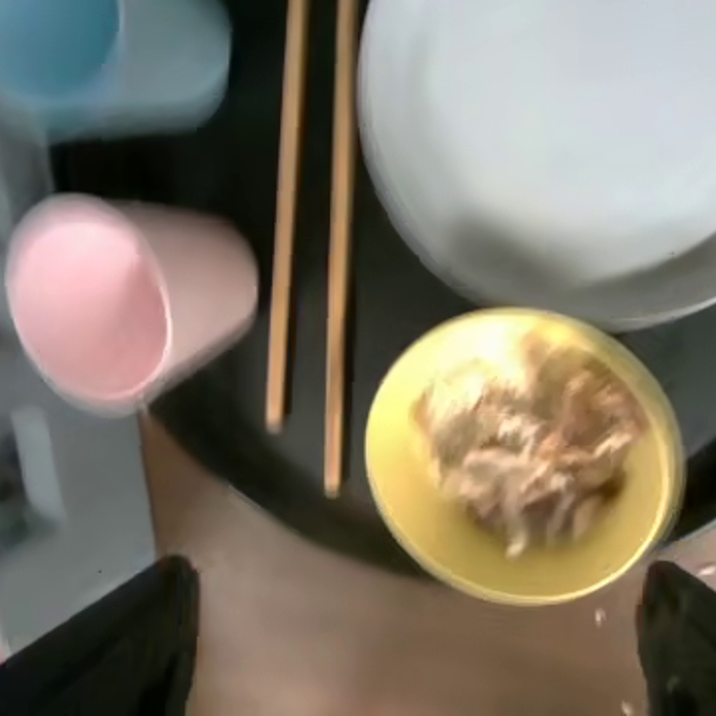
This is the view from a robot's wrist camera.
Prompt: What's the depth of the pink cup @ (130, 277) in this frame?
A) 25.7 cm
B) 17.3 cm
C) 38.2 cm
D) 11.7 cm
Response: A)

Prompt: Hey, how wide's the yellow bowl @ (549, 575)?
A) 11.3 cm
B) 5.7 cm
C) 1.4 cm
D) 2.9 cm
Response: A)

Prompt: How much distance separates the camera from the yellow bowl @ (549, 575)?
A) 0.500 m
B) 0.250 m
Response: B)

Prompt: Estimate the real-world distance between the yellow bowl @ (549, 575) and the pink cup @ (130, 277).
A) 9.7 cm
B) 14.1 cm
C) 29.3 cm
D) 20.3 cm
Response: D)

